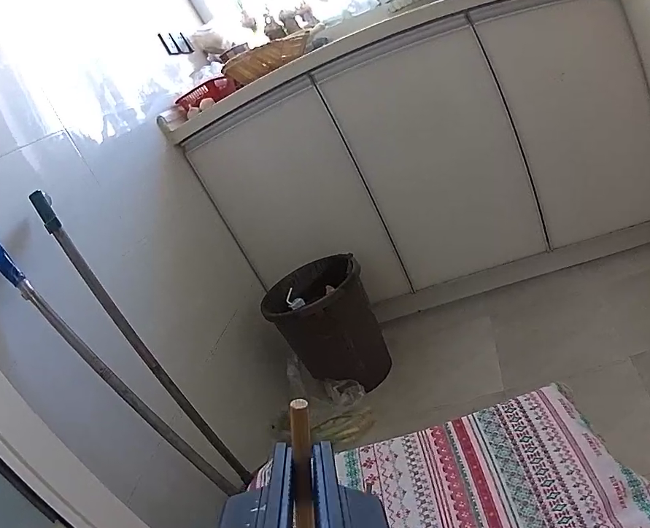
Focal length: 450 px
- the spot at column 565, row 42/the spot at column 235, row 143 farther from lens: spot at column 235, row 143
- depth to the spot at column 97, row 156 (mm): 837
- the spot at column 451, row 233 depth value (mm): 1121
- depth order the spot at column 310, row 268 vs the spot at column 53, row 385 - farther: spot at column 310, row 268
- camera depth of the spot at column 411, row 162 (mm): 1057
- distance between the spot at column 451, row 233 and the spot at column 97, row 156 (mm): 851
